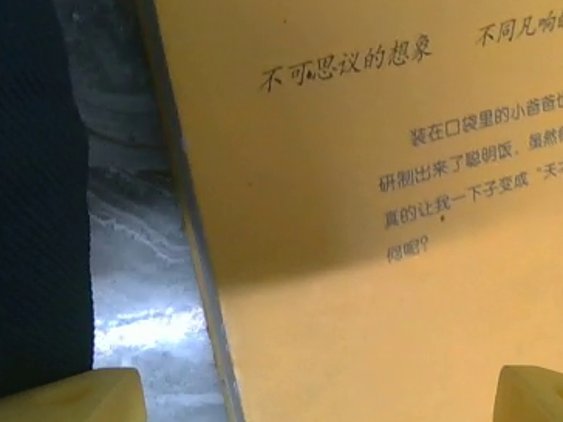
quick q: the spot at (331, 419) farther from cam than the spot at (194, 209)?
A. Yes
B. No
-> A
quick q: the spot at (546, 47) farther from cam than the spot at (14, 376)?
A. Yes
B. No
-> A
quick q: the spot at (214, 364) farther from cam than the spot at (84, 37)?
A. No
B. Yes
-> B
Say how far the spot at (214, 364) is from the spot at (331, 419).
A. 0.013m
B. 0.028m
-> B
